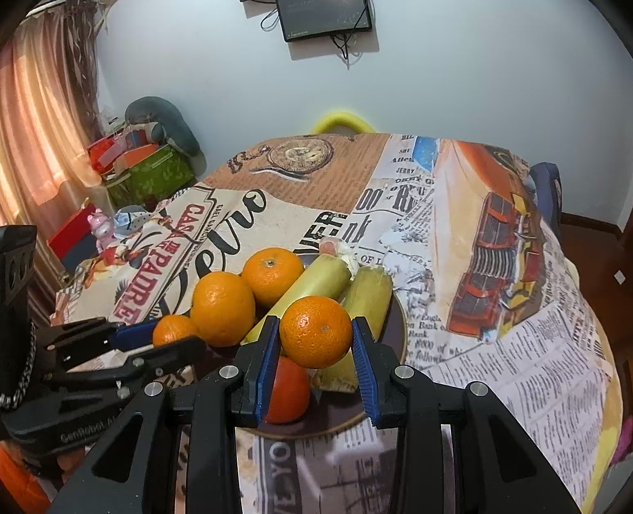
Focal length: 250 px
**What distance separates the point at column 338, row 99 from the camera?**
104.2 centimeters

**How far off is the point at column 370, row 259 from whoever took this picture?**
28.1 centimeters

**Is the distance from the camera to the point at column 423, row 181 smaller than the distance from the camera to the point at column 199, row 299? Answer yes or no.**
no

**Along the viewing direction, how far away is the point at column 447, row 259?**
25.8 centimeters

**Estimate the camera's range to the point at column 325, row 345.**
9.8 centimeters

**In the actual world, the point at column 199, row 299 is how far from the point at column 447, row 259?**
25.5 centimeters

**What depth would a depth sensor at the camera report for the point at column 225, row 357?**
20.7 centimeters

